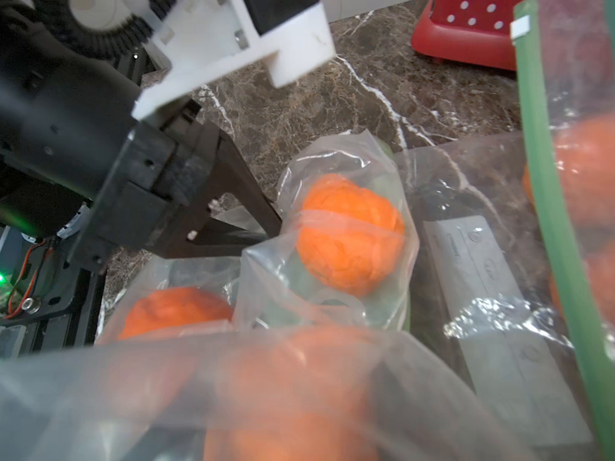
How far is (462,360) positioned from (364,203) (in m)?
0.119

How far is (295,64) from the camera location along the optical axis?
4.44 inches

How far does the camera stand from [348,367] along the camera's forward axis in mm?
152

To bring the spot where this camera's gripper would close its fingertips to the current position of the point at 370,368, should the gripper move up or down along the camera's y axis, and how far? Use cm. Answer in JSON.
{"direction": "down", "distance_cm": 2.1}

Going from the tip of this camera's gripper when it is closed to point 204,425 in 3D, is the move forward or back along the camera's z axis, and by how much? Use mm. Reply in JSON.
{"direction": "back", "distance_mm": 30}

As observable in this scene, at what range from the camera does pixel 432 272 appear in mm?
203

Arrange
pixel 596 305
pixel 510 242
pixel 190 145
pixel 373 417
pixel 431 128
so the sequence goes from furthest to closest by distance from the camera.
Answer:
pixel 431 128, pixel 510 242, pixel 596 305, pixel 190 145, pixel 373 417

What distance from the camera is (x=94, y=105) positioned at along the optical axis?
9.9cm

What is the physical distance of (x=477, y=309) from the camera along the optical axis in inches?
7.43

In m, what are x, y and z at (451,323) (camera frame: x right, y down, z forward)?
(0.099, 0.060, 0.186)

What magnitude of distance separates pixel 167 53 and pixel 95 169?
5.5 centimetres

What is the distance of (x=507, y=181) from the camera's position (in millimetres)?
235

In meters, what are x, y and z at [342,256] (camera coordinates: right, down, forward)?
(0.017, 0.012, 0.132)

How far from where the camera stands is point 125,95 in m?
0.108

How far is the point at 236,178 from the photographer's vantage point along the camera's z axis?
129 mm

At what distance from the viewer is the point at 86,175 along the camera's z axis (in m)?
0.104

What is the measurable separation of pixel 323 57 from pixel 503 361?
19.9 centimetres

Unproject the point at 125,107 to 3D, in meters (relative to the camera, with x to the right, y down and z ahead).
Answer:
(-0.079, -0.050, 0.106)

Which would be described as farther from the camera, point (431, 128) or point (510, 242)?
point (431, 128)

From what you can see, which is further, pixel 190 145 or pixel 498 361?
pixel 498 361

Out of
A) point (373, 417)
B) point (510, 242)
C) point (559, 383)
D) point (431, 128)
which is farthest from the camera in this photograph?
point (431, 128)

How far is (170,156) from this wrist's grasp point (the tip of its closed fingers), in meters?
0.087

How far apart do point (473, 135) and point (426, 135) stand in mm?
43

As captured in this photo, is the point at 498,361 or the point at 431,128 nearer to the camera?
the point at 498,361

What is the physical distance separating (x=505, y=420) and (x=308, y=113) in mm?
294

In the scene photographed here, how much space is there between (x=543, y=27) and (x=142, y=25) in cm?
23.9

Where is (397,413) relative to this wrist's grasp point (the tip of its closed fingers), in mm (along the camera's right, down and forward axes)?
(52, 38, 42)
